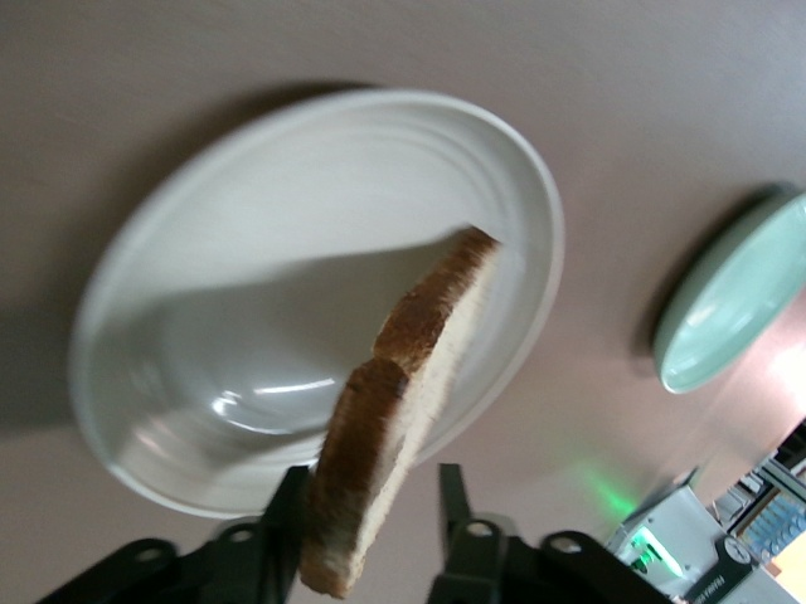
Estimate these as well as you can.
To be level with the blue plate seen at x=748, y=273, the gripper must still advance 10.4 inches.
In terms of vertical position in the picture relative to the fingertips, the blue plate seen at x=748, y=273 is further up.
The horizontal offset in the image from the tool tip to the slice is 0.3 inches to the right.
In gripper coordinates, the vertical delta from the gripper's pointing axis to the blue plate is 2.7 inches up.
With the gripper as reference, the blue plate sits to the right.
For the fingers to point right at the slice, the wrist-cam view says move up.
